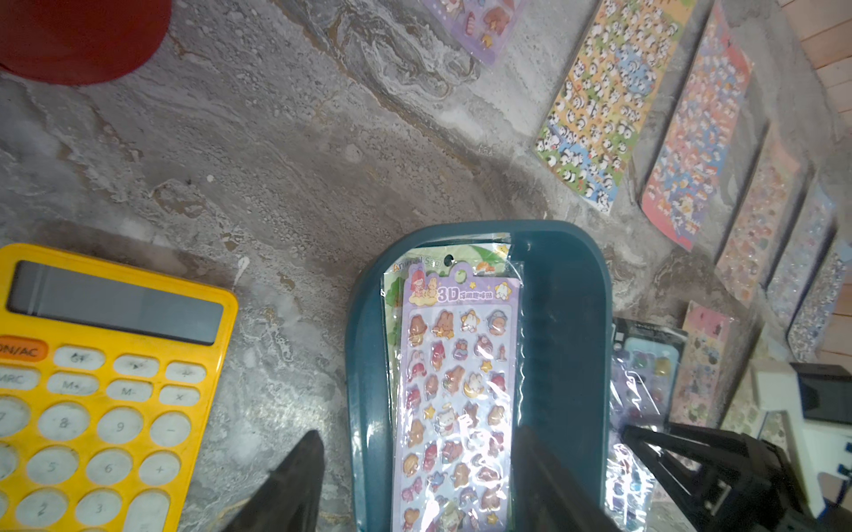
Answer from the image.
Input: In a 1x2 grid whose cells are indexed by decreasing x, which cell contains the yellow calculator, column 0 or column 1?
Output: column 1
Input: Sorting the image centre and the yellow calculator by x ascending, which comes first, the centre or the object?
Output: the object
